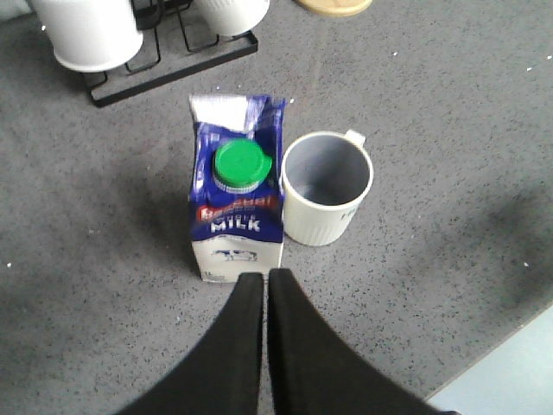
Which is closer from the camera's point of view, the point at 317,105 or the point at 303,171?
the point at 303,171

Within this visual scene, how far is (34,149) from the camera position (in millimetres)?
492

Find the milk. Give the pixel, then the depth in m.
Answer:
(235, 208), 0.286 m

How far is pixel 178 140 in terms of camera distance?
1.668ft

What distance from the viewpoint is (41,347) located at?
0.387m

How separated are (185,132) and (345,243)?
9.14 inches

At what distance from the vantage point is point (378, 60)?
0.581 meters

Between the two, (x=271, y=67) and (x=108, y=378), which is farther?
(x=271, y=67)

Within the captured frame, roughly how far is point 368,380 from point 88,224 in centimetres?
43.9

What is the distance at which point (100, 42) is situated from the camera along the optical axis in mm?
433

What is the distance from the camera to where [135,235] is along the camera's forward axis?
1.464ft

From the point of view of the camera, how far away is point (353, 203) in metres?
0.363

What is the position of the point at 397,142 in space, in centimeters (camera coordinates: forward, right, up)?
(51.2, 14.5, 5.6)

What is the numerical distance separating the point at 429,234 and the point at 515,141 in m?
0.172

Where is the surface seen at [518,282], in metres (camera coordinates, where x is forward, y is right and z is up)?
(0.430, 0.243, -0.094)

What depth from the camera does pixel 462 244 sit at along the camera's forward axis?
0.450m

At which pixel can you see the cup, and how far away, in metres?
(326, 185), 0.461 metres

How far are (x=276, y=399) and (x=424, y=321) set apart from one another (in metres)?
0.365

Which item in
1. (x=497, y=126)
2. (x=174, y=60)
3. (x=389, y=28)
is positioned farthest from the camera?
(x=389, y=28)
